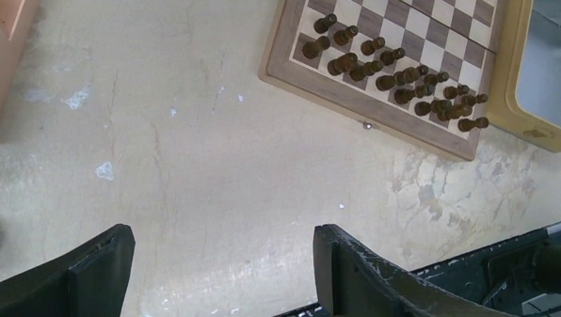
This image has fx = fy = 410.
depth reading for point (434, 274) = 509 mm.
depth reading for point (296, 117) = 444 mm.
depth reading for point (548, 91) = 609 mm.
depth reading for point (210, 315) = 395 mm.
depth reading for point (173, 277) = 382 mm.
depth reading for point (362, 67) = 428 mm.
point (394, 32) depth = 472 mm.
